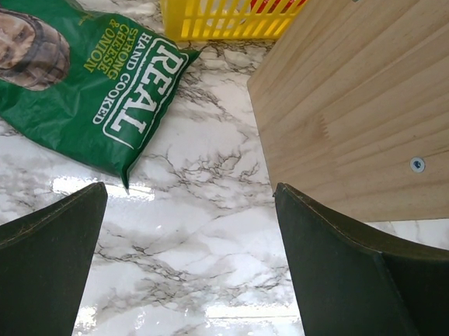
Would turning the camera to the right make the green bag near 81,80 drift toward the edge of the frame? Answer: Yes
If the robot kept only the right half of the image, would the green bag near 81,80 still be visible? Answer: No
